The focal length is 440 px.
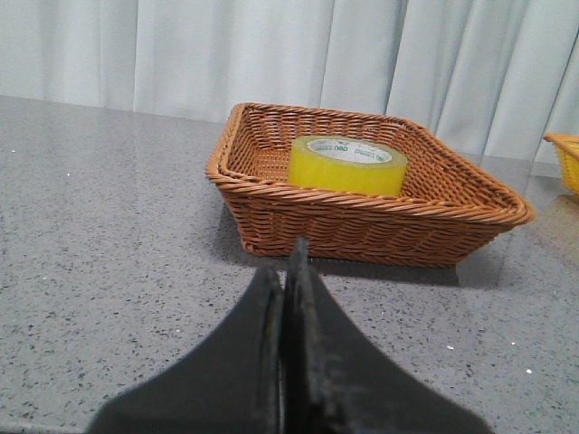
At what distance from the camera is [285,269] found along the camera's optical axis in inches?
12.82

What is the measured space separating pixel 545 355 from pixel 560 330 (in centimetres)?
3.8

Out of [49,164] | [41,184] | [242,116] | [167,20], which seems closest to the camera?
[41,184]

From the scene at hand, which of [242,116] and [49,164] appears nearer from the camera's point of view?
[49,164]

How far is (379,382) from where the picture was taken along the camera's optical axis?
0.220 ft

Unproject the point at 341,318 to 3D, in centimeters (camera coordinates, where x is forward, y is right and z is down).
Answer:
(9.1, 1.0, 2.5)

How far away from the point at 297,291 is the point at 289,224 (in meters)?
0.21

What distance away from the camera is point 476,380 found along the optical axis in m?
0.24

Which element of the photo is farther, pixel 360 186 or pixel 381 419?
pixel 360 186

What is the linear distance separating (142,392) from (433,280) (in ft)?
1.02

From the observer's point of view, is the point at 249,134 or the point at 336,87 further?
the point at 336,87

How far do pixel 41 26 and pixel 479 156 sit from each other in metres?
0.76

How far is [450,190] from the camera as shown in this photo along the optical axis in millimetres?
424

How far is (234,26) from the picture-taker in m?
0.71

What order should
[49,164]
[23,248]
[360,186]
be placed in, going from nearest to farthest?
1. [23,248]
2. [360,186]
3. [49,164]

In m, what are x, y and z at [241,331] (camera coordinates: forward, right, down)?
(0.084, -0.009, 0.025)

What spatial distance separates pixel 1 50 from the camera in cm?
71.4

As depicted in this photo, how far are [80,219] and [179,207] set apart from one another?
8.3 centimetres

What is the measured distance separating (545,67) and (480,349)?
648mm

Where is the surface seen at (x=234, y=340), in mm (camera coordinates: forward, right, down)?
(80, -10, 26)

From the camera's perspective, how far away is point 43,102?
75.8 cm

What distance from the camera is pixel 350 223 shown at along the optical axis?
310 millimetres

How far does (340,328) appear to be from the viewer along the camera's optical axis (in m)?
0.09
